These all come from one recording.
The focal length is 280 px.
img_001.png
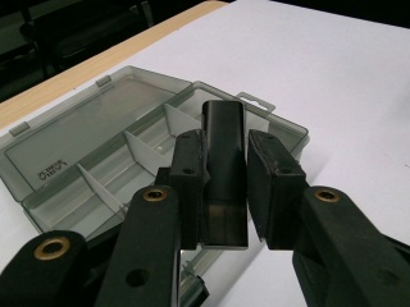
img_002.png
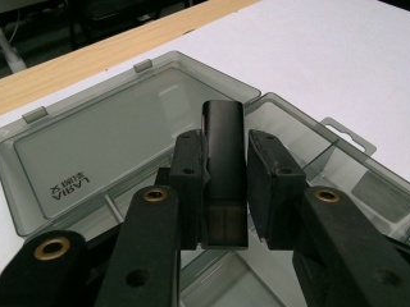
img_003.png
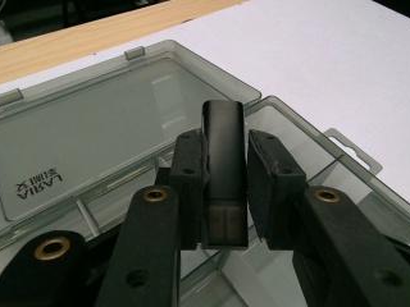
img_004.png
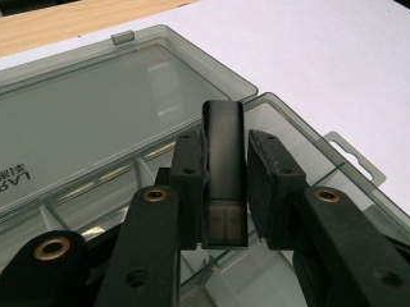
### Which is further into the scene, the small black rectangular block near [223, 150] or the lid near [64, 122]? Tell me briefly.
That would be the lid.

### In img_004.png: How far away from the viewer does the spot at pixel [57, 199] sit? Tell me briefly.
The camera is 13.2 centimetres from the spot at pixel [57, 199].

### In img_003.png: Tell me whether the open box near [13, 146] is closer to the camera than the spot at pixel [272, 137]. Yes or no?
No

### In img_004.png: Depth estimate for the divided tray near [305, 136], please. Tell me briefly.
Maybe 17.0 centimetres.

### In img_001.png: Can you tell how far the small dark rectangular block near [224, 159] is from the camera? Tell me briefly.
Maybe 9.5 centimetres.

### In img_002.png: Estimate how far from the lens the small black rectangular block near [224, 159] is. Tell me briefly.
About 9.5 centimetres from the camera.

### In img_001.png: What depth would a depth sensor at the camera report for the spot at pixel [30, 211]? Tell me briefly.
Approximately 20.4 centimetres.

